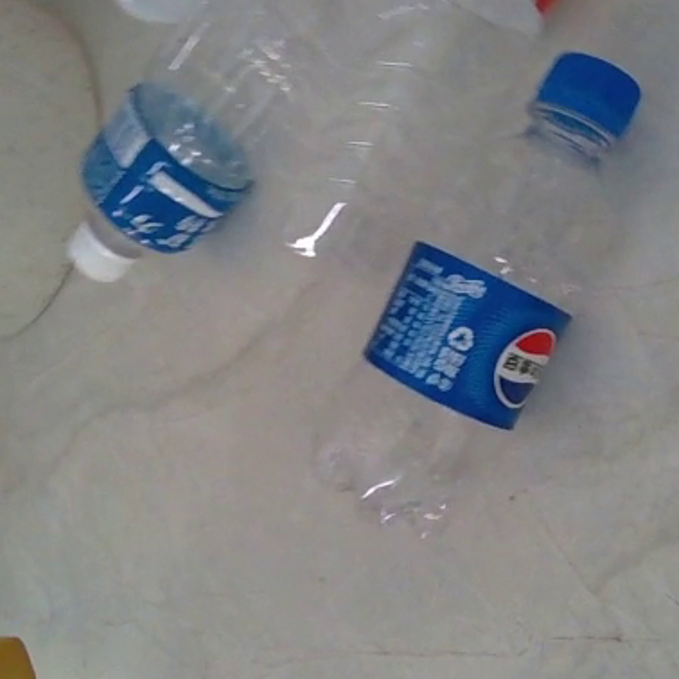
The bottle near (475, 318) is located 13.4 centimeters from the end effector's fingertips.
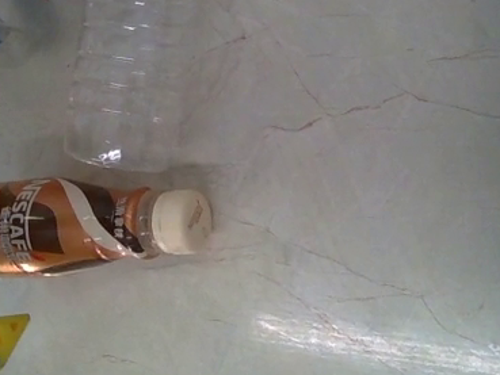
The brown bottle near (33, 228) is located 21.4 centimeters from the end effector's fingertips.
